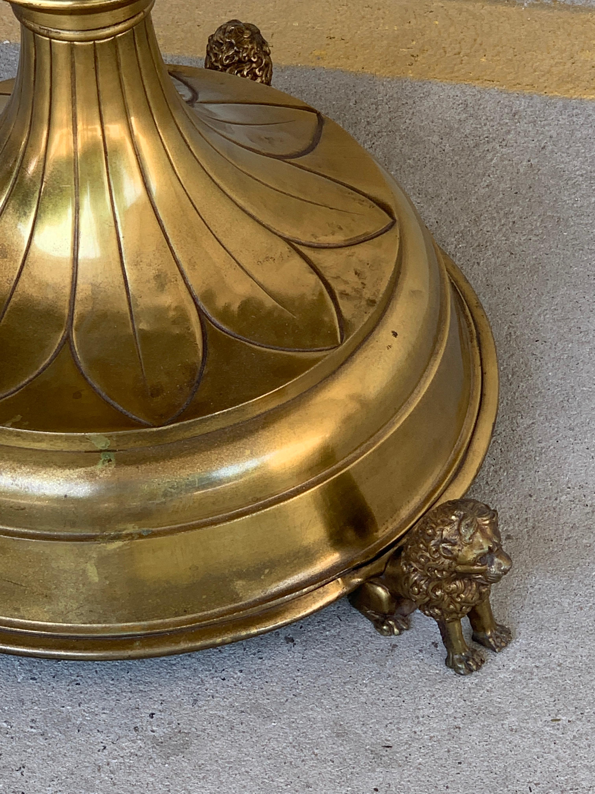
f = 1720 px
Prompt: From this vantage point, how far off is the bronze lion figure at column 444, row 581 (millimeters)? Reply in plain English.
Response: The depth is 779 mm.

